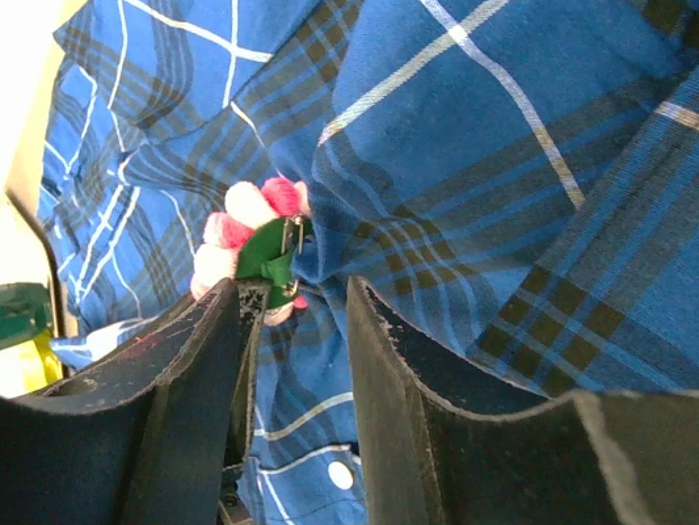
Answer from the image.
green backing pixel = 270,251
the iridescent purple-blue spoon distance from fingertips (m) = iridescent purple-blue spoon not visible
